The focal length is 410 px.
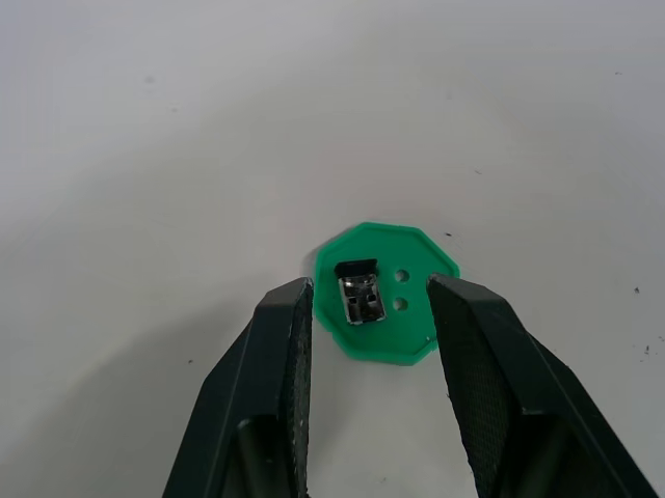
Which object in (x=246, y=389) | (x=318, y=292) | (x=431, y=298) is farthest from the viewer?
(x=318, y=292)

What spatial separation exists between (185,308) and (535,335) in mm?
103

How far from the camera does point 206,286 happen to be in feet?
0.414

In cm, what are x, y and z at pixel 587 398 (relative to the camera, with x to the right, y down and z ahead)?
(3.8, 2.3, 6.1)

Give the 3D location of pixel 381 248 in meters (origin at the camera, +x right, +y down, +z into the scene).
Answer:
(0.016, 0.000, 0.131)

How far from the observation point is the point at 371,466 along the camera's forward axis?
87mm

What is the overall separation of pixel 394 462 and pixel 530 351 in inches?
1.61

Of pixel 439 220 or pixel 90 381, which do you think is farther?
pixel 439 220

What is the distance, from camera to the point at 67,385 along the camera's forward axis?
11.0cm

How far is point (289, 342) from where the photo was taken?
0.067 meters

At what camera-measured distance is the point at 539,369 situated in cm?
6.2

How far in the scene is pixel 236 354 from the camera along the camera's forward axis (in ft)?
0.221

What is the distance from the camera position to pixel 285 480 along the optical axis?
6.2 centimetres

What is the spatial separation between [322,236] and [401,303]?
0.035 m

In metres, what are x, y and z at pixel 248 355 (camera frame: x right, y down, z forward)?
(-0.014, 0.017, 0.066)

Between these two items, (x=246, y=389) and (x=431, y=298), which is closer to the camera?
(x=246, y=389)

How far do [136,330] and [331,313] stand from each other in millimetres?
57

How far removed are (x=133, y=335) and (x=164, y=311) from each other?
0.035 feet

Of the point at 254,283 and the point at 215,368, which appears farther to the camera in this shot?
the point at 254,283

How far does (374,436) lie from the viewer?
0.094m

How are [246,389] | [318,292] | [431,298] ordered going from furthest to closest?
1. [318,292]
2. [431,298]
3. [246,389]

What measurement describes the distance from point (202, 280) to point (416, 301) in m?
0.066

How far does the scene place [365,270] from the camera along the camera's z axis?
0.126 m
